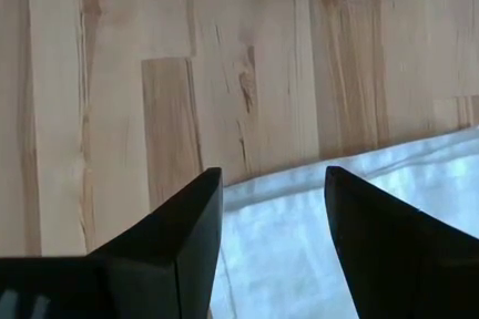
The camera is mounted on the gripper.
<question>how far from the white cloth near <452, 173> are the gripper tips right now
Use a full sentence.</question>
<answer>The Euclidean distance from the gripper fingertips to the white cloth near <452, 173> is 19.9 centimetres.</answer>
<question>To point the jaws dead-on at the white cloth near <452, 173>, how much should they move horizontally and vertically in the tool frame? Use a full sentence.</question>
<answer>The sideways and vertical offset from the gripper's axis to the white cloth near <452, 173> is 13.6 centimetres right and 6.8 centimetres down.</answer>
